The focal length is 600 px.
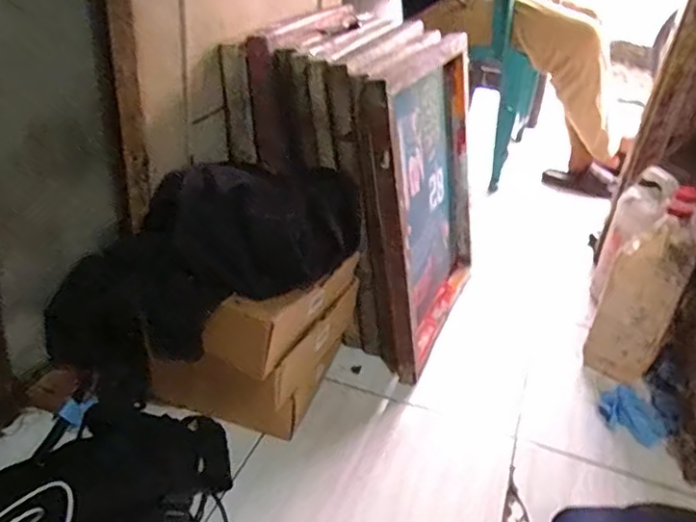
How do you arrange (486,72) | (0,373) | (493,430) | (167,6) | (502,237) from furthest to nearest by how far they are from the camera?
(486,72) → (502,237) → (493,430) → (0,373) → (167,6)

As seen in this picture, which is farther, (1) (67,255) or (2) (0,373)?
(1) (67,255)

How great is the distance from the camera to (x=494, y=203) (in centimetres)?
187.8

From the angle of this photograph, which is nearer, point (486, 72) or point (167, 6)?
point (167, 6)

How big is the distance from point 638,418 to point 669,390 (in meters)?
0.142

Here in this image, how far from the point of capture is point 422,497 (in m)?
0.909

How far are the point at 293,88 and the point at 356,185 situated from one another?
0.688 feet

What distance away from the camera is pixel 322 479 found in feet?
3.042

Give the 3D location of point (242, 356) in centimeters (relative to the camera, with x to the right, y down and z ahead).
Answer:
(-14.3, 13.0, 81.3)

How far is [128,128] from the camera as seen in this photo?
33.60 inches

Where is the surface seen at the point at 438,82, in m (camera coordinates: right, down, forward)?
(0.175, -0.345, 1.149)

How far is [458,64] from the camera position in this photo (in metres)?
1.199

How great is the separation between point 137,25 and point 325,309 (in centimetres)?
47.6

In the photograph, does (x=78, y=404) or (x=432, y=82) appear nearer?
(x=78, y=404)

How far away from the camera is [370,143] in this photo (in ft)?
3.112

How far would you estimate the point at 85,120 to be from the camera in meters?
1.113

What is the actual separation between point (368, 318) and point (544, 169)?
1.133 meters

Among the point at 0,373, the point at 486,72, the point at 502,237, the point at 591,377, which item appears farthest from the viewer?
the point at 486,72

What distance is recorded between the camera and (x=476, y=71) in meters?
2.267

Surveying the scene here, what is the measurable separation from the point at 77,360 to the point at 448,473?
63.7 cm

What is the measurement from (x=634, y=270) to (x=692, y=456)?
1.037ft

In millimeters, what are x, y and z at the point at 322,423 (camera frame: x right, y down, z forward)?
(-43, 267, 986)

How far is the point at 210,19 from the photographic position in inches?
36.23
